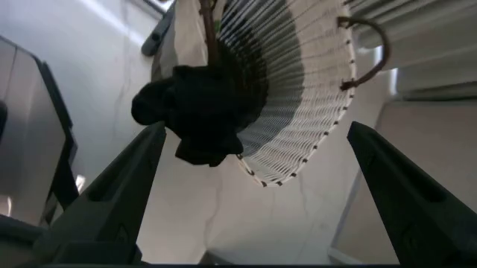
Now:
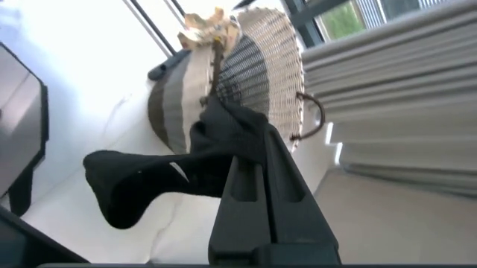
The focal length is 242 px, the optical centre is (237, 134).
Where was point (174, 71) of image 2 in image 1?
[165, 38]
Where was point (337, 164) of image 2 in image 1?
[394, 94]
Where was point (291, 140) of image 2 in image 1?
[343, 90]
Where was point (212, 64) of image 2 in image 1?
[200, 13]
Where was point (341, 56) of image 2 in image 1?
out of view
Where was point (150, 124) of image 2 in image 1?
hidden
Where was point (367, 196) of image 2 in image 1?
[443, 126]
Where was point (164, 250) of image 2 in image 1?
[218, 237]
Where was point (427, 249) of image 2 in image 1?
out of view
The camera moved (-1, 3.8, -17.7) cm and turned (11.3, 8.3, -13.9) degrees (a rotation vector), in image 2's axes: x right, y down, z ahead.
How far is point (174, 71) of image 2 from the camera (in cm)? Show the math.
In image 1: (165, 38)
Lens distortion: small
Without the rotation = (165, 38) rotated by (-11.3, -8.3, 13.9) degrees = (151, 68)
Shift in x = 151 - 174 = -23 px
Pixels from centre = 151 - 237 = -86 px
Depth = (focal length × move right - pixels from centre × move ahead) / shift = (242 × (-1) - (-86) × (-17.7)) / (-23) = (-242 - 1522.2) / (-23) = -1764.2 / (-23) = 76.7 cm
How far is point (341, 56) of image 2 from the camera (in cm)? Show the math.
In image 1: out of view, so can't triangulate
Depth by eye ≈ 109.2 cm
